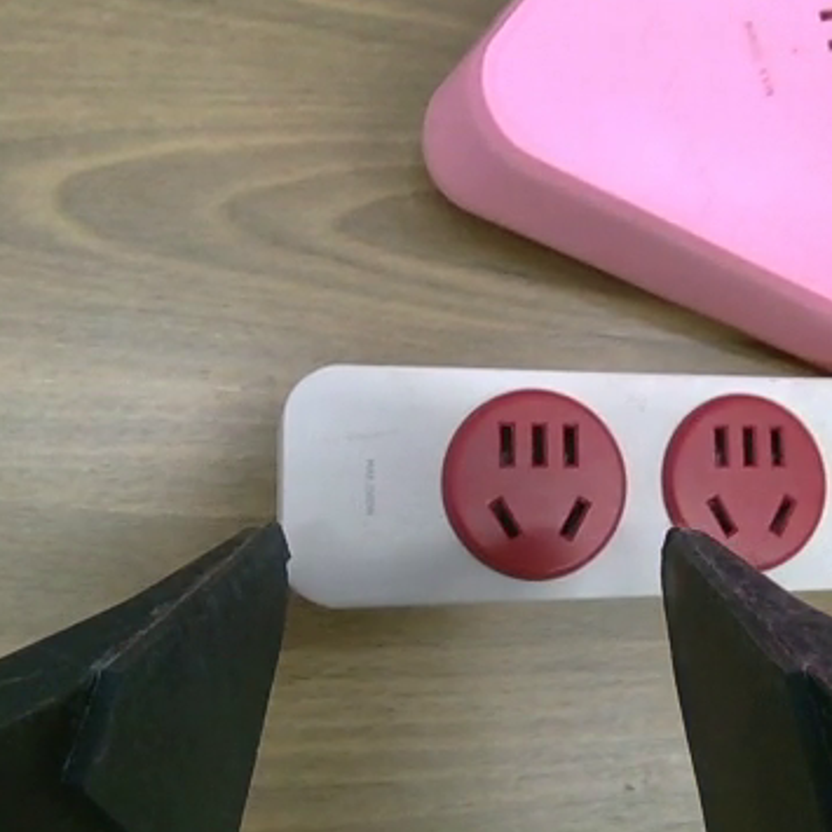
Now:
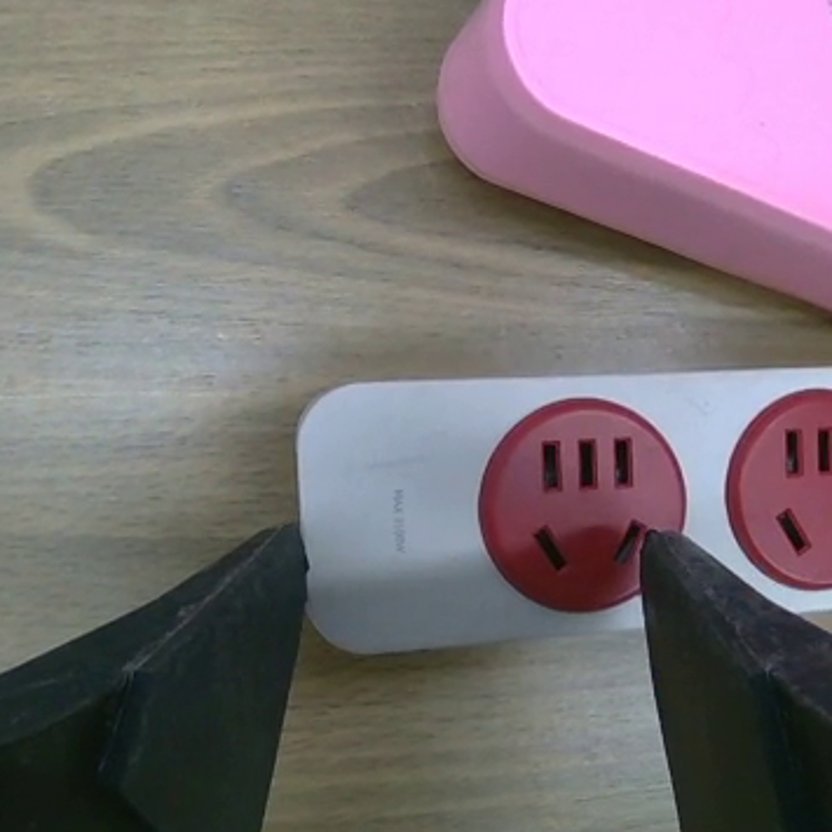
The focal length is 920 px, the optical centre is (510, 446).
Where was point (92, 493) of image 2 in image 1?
[93, 470]
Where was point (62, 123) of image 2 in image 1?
[87, 140]
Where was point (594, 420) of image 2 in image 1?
[545, 407]
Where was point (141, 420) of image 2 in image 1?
[142, 407]
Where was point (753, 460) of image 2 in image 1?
[686, 451]
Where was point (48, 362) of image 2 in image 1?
[60, 350]
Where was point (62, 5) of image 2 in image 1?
[94, 39]
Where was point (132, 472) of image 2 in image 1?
[130, 453]
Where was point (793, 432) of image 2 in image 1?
[720, 428]
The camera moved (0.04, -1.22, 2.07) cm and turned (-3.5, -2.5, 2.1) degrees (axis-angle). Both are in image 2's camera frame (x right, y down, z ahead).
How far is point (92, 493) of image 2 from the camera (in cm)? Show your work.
Match in image 1: (93, 470)
Lens distortion: small
Corrected for the turn = (93, 470) rotated by (3.5, 2.5, -2.1) degrees = (141, 428)
Parallax in y = 428 - 493 = -65 px
Pixels from centre = 428 - 446 = -18 px
Depth = (focal length · move down - pixels from centre · move ahead) / parallax = (920 · (-1.22) - (-18) · 2.07) / (-65) = (-1122.4 - (-37.26)) / (-65) = -1085.14 / (-65) = 16.7 cm
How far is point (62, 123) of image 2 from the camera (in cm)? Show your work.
Match in image 1: (87, 140)
Lens distortion: small
Corrected for the turn = (87, 140) rotated by (3.5, 2.5, -2.1) degrees = (114, 98)
Parallax in x = 114 - 62 = 52 px
Pixels from centre = 114 - 510 = -396 px
Depth = (focal length · move right - pixels from centre · move ahead) / parallax = (920 · 0.04 - (-396) · 2.07) / 52 = (36.8 - (-819.72)) / 52 = 856.52 / 52 = 16.5 cm
